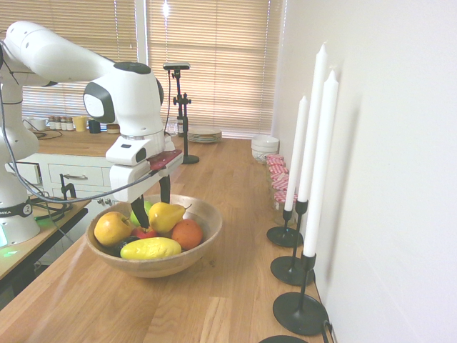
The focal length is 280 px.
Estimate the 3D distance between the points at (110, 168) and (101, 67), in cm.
30.4
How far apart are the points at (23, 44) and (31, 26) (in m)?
0.056
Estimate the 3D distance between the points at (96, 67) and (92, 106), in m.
0.187
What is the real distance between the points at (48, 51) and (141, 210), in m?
0.423
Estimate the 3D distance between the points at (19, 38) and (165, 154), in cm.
42.9
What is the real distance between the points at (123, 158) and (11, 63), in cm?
46.8
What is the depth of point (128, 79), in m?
0.509
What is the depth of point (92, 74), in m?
0.705
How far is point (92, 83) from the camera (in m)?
0.565
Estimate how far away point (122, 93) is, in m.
0.519
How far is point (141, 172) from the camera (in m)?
0.585
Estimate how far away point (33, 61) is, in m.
0.646
